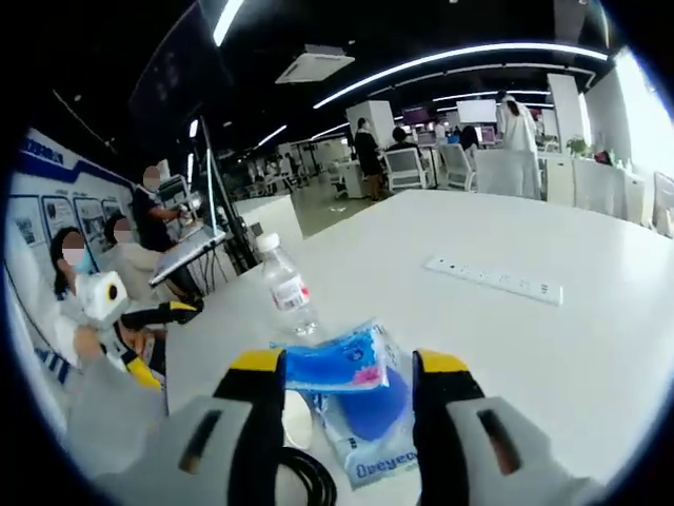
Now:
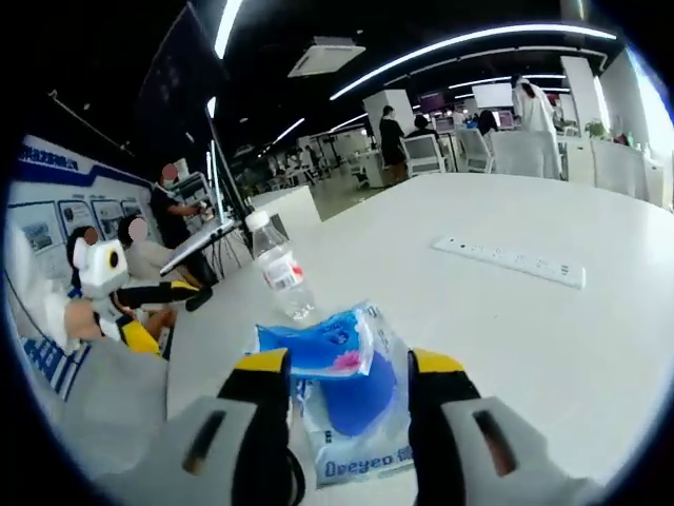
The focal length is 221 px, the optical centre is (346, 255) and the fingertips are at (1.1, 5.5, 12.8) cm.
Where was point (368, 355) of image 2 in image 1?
[385, 369]
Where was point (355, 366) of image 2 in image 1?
[375, 379]
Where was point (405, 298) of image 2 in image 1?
[404, 315]
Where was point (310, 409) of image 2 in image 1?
[329, 419]
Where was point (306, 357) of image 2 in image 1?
[326, 374]
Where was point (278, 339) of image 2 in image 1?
[297, 359]
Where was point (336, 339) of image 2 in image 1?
[352, 356]
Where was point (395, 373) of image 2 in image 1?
[405, 384]
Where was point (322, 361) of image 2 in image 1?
[342, 376]
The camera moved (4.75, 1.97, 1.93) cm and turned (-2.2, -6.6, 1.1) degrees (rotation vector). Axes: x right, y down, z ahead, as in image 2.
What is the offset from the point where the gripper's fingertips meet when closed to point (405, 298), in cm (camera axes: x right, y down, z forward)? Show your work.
In image 1: (404, 315)
Lens distortion: small
Corrected for the turn = (404, 315) rotated by (2.2, 6.6, -1.1) degrees = (433, 307)
Shift in x = 433 − 405 = 28 px
Pixels from centre = 433 − 346 = 87 px
Depth = (focal length × move right − pixels from centre × move ahead) / shift = (221 × 4.75 − 87 × 1.93) / 28 = (1049.75 − 167.91) / 28 = 881.84 / 28 = 31.5 cm
Right of the camera ≈ 8.8 cm
Down from the camera ≈ 6.4 cm
From the fingertips = (right, down, depth) − fingertips = (8.8, 6.4, 31.5) − (1.1, 5.5, 12.8) = (7.7, 0.9, 18.7) cm
Would closing now pinch that exact spot? no
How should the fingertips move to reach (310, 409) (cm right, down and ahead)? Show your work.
In image 1: (329, 419)
Lens distortion: too large to triangulate
Depth by eye ≈ 19.4 cm
Right of the camera ≈ -3.9 cm
Down from the camera ≈ 16.6 cm
From the fingertips = (right, down, depth) − fingertips = (-3.9, 16.6, 19.4) − (1.1, 5.5, 12.8) = (-5.0, 11.1, 6.6) cm
Would closing now pinch that exact spot? no
